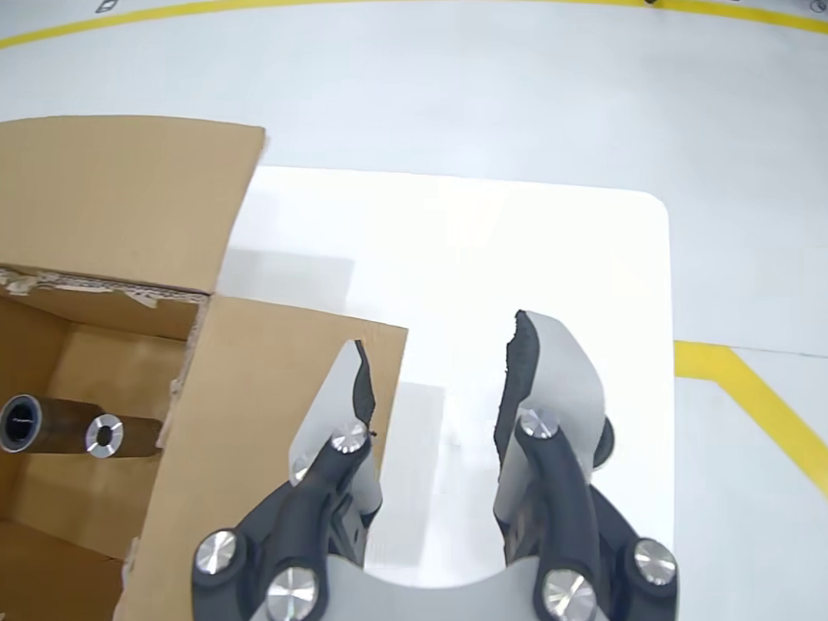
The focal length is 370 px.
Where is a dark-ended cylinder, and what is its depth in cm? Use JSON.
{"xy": [41, 425], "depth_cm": 28.8}
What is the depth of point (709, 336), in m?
0.95
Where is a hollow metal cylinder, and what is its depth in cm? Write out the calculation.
Pixel: (112, 435)
Edge pixels: (120, 456), (125, 416)
Size in pixels = √((125 − 120)² + (456 − 416)²) = 40 px
True size ≈ 3.4 cm
Distance = focal length × true size ÷ size in pixels = 370 × 3.4 ÷ 40 = 31.4 cm
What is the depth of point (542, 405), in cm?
8.7
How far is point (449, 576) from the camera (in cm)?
31.1
